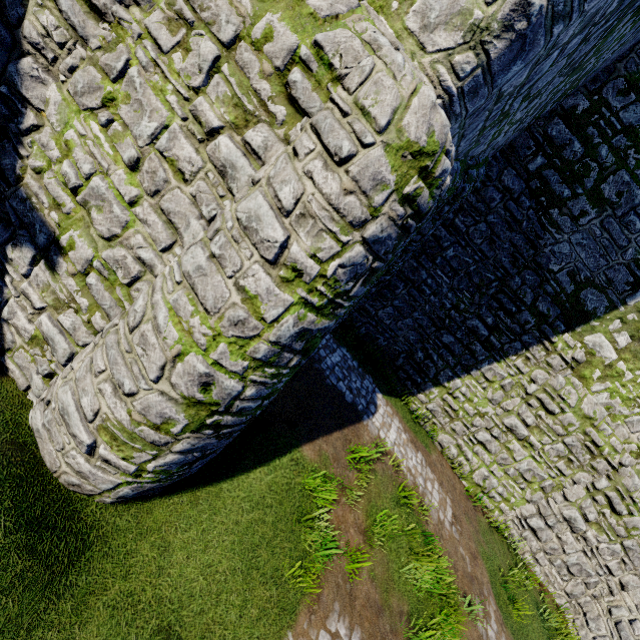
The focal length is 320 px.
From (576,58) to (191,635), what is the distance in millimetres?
9640

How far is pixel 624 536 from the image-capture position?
10.8m

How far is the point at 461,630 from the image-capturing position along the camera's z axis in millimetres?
7045

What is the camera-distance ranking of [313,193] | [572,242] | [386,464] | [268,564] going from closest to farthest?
[313,193], [268,564], [386,464], [572,242]

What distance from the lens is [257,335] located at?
316 centimetres

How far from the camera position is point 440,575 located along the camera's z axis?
705 cm

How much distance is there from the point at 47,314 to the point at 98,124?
2.30 meters

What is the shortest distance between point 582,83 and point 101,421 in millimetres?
12661

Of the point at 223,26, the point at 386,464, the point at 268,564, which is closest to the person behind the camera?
the point at 223,26

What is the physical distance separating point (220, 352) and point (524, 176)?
10.8 m

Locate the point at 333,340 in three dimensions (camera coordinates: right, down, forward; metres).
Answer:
(0.40, 0.61, 9.76)

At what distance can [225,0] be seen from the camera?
3.04m

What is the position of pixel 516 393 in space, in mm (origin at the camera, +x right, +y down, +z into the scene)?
(6695, 2497, 10914)

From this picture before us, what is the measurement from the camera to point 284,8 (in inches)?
114

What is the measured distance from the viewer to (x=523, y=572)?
34.2 feet

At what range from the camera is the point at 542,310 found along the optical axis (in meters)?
10.2

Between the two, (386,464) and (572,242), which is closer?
(386,464)

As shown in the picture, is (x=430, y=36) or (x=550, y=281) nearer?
(x=430, y=36)

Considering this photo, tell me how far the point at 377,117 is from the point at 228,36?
5.56 feet

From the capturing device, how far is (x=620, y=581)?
37.0 ft

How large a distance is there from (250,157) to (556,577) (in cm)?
1659

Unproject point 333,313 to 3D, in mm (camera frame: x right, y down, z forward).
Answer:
(141, -64, 3453)

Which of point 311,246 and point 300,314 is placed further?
point 300,314
